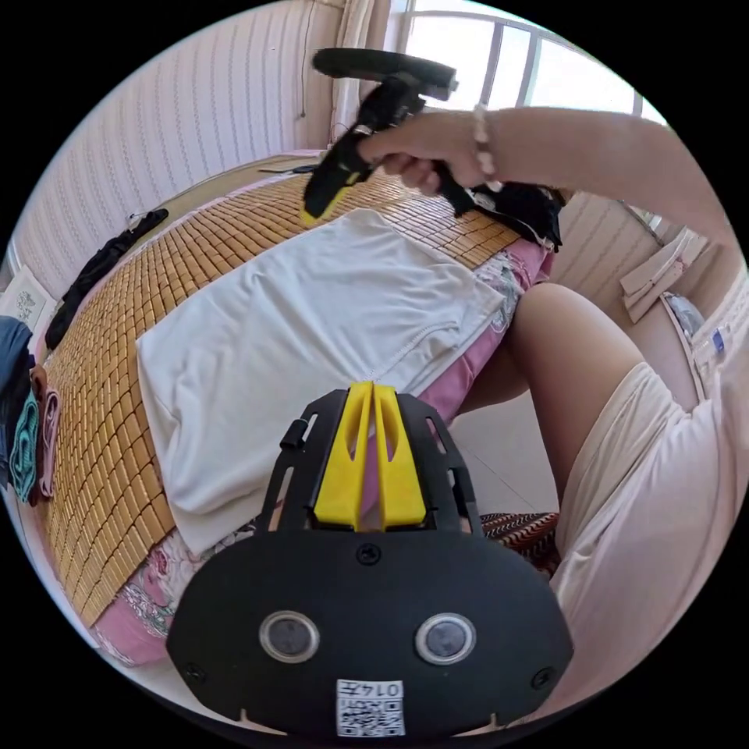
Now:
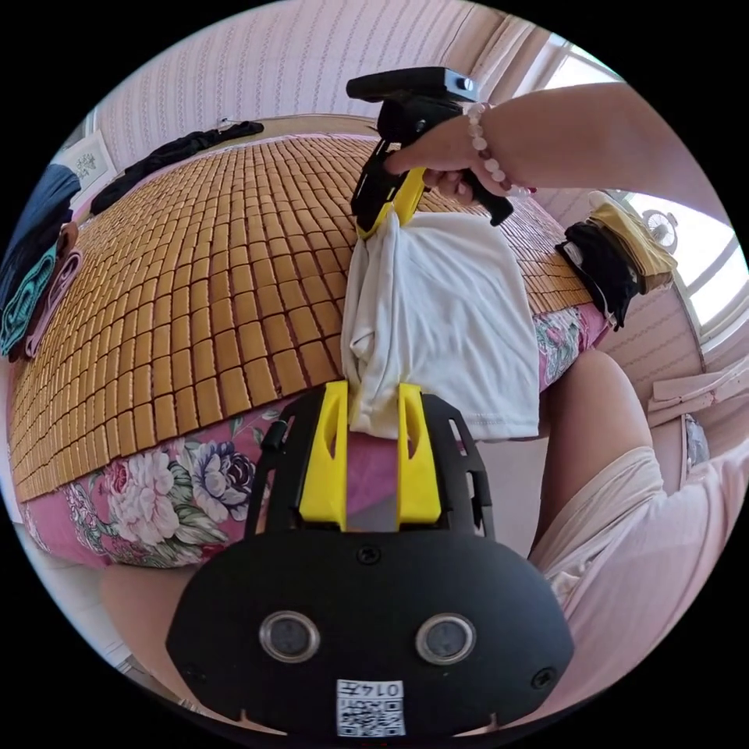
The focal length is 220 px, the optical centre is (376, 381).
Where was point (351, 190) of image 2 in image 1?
[257, 245]
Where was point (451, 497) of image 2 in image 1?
on the gripper
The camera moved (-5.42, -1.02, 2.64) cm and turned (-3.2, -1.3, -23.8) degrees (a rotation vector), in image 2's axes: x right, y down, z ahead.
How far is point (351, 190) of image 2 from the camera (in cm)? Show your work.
Same point in image 1: (257, 245)
Lens distortion: too large to triangulate
Depth by eye ≈ 34.7 cm
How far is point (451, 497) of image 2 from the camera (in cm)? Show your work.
Same point in image 1: it moves with the camera, so can't triangulate
Depth by eye ≈ 6.5 cm
